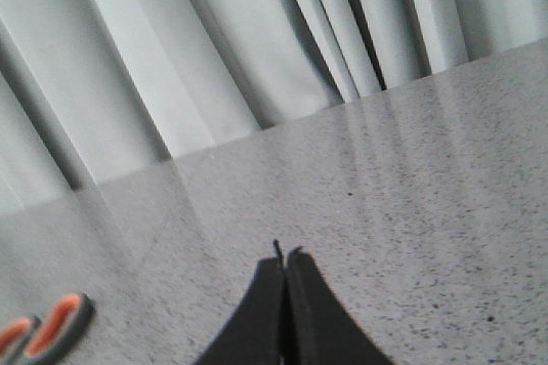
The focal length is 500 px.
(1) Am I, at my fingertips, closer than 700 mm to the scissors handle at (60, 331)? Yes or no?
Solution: yes
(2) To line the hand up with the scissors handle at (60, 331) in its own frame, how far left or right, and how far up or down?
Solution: left by 158 mm, then down by 170 mm
